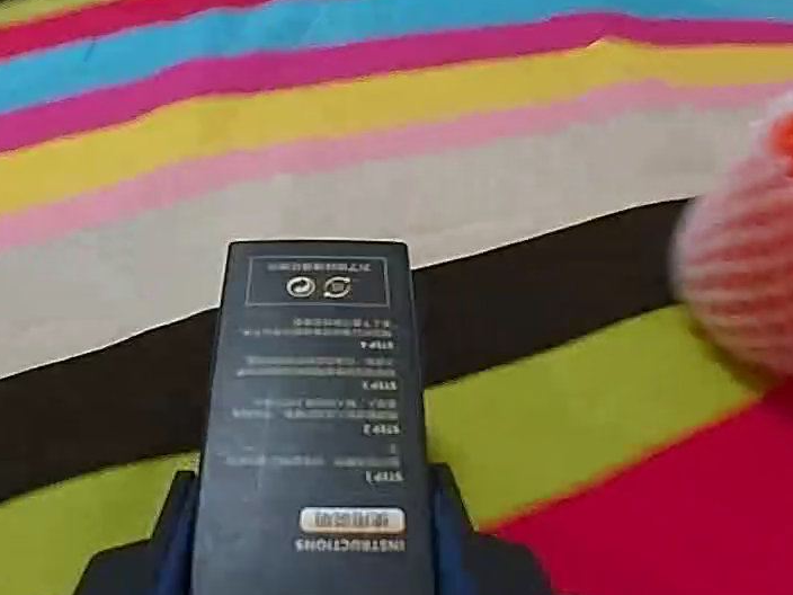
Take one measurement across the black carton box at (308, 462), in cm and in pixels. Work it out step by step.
True size ≈ 3.7 cm
Opposite edges: (199, 462), (430, 462)
Size in pixels = 430 − 199 = 231 px
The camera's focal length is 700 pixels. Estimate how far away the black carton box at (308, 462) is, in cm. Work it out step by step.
Depth = focal length × true size ÷ size in pixels = 700 × 3.7 ÷ 231 = 11.2 cm
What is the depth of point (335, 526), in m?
0.102
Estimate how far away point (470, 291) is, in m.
0.214
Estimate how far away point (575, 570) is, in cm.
14.8
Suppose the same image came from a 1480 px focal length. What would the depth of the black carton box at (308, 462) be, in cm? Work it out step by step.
Depth = focal length × true size ÷ size in pixels = 1480 × 3.7 ÷ 231 = 23.7 cm
